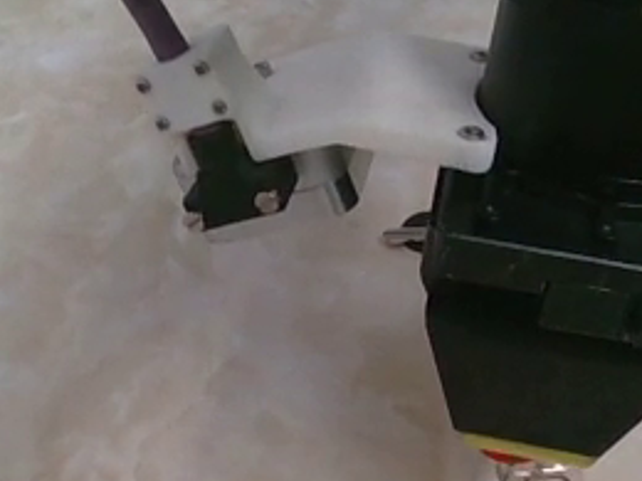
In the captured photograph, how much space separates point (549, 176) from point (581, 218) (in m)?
0.011

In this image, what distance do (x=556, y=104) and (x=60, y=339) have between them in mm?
219

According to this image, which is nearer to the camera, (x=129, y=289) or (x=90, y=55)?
(x=129, y=289)

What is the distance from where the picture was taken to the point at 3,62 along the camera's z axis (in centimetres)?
48.8

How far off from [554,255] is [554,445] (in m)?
0.068

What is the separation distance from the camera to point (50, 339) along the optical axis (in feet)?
1.141

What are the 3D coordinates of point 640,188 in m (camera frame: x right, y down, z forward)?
(0.063, -0.010, 0.195)

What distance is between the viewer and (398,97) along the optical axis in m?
0.206

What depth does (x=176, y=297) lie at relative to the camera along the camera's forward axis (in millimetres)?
361

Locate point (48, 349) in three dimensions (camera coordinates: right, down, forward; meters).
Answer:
(-0.098, 0.039, 0.345)

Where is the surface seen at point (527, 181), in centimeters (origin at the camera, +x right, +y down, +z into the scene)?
(4.1, -1.1, 19.9)

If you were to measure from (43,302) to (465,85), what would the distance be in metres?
0.209

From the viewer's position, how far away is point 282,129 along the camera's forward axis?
0.207 m

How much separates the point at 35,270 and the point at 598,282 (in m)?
0.249

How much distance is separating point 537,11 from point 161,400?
194mm

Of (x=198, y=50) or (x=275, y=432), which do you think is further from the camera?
(x=275, y=432)

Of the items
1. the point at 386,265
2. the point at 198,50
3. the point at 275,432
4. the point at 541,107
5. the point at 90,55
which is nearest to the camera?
the point at 541,107

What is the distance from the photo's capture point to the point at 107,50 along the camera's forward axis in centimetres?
49.4

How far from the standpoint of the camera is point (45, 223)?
39.6cm

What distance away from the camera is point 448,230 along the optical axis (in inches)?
7.45

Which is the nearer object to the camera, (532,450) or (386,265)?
(532,450)

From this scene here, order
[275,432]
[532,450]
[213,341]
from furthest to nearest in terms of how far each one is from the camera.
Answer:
[213,341], [275,432], [532,450]

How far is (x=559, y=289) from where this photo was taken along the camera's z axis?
0.190 m
